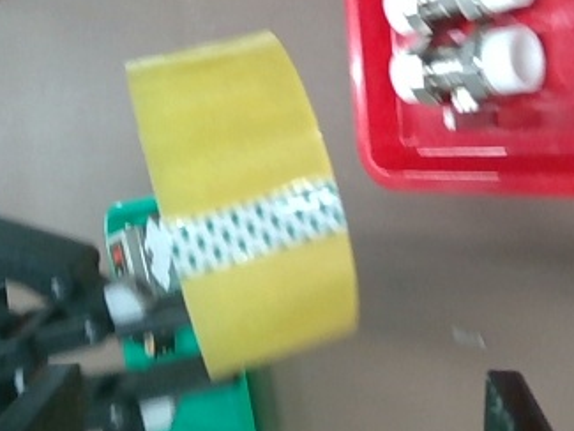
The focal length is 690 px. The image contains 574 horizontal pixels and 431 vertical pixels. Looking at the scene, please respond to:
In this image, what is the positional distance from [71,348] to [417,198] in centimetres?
33.4

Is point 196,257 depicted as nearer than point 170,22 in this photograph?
Yes

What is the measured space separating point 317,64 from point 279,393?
13.54 inches

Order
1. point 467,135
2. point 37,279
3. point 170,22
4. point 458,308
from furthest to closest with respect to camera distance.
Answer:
1. point 170,22
2. point 458,308
3. point 467,135
4. point 37,279

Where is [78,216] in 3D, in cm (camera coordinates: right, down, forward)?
(-31.7, -0.1, 107.8)

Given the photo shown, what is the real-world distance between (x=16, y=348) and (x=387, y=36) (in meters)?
0.368

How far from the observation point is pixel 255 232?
0.712ft

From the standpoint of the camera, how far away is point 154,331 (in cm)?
26.9

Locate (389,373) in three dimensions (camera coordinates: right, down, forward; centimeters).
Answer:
(8.9, 13.4, 60.0)

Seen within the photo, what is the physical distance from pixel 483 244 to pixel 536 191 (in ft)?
0.259

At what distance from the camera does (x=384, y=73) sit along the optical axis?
0.526 metres

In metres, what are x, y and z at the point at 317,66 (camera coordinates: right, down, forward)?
(0.027, -0.133, 0.600)

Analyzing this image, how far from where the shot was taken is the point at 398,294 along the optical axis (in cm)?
57.3

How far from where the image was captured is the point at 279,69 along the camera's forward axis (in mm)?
234

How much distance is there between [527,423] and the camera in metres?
0.126

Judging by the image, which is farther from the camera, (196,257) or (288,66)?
(288,66)

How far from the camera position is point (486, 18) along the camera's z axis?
1.412ft

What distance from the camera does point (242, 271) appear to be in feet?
0.713

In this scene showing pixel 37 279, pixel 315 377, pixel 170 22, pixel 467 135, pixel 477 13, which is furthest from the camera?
pixel 170 22

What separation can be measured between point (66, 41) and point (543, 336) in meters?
0.818

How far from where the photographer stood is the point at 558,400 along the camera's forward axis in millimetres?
473

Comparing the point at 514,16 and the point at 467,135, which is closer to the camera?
the point at 514,16

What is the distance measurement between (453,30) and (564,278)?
18.3 cm
